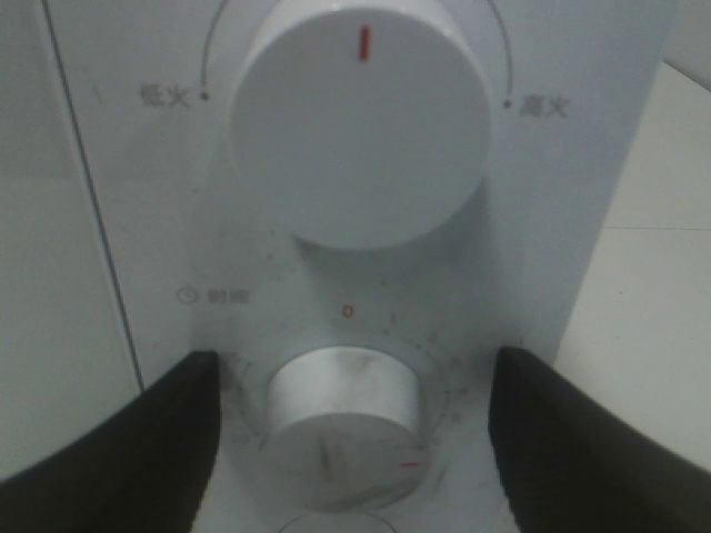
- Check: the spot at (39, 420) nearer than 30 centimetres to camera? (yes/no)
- Yes
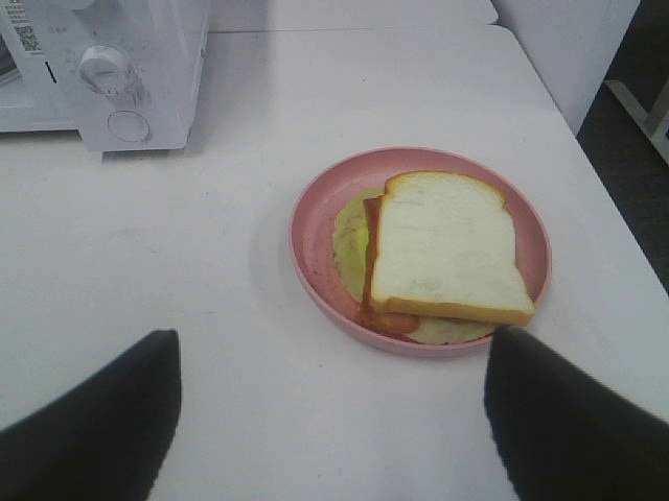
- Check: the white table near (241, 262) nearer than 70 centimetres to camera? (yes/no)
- Yes
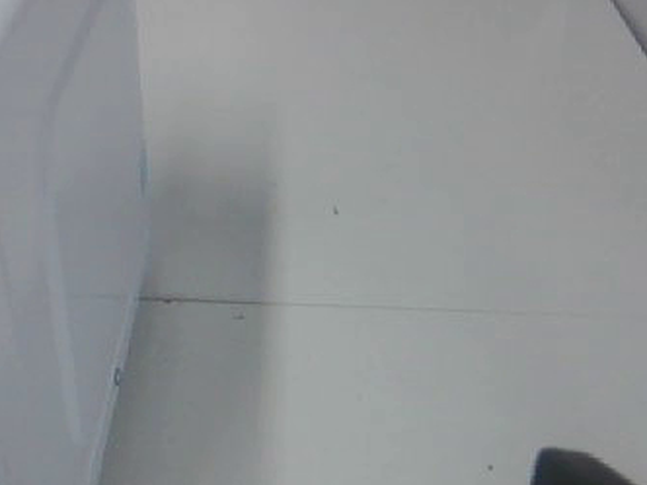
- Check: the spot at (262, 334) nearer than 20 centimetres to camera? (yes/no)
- No
